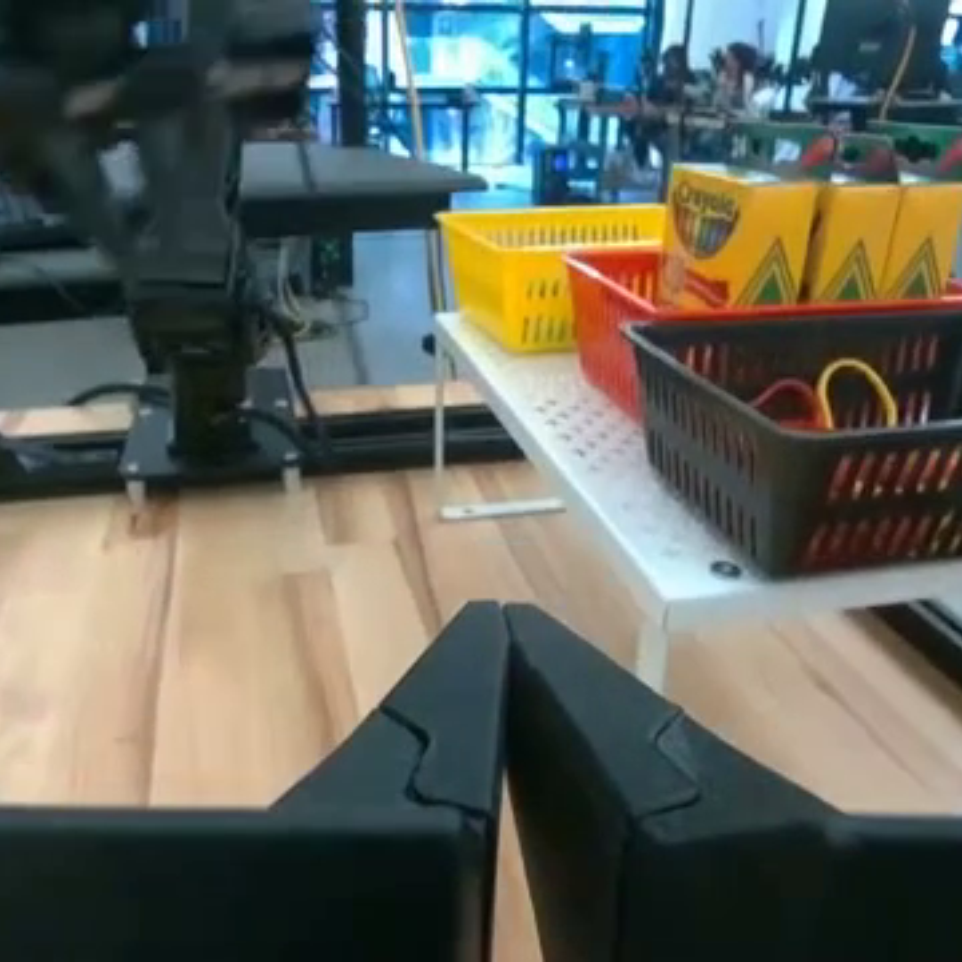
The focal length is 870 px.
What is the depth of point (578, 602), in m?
0.491
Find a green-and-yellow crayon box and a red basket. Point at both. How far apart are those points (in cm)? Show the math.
Green-and-yellow crayon box: at (861, 191), depth ≈ 32.4 cm
Red basket: at (594, 281), depth ≈ 37.1 cm
Difference across the image ≈ 9.5 cm
Depth difference = 37.1 − 32.4 = 4.7 cm
Total distance = √(difference across the image² + depth difference²) = √(9.5² + 4.7²) = 10.6 cm
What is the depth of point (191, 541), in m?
0.550
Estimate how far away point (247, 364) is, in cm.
60.9
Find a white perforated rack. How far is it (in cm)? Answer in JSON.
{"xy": [696, 589], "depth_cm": 25.4}
